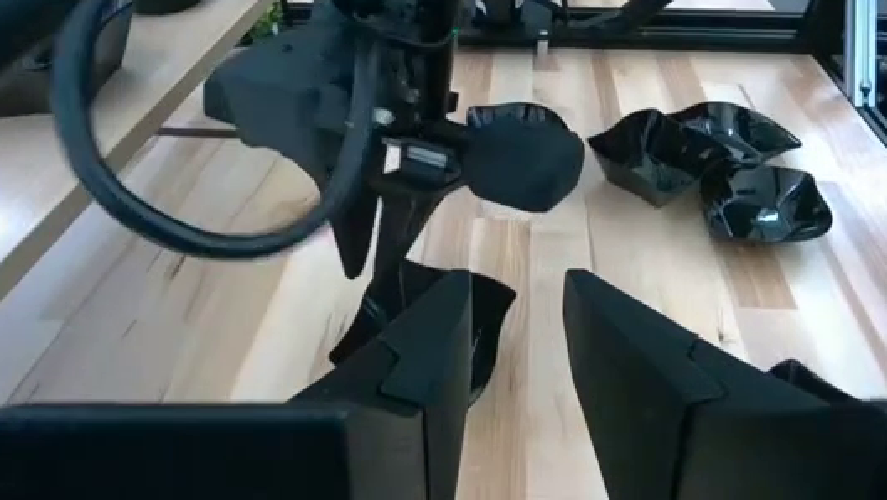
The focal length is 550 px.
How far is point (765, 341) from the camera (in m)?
0.338
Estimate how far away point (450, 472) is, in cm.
8.0
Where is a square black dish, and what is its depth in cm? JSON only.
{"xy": [763, 203], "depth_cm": 39.6}
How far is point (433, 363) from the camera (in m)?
0.068
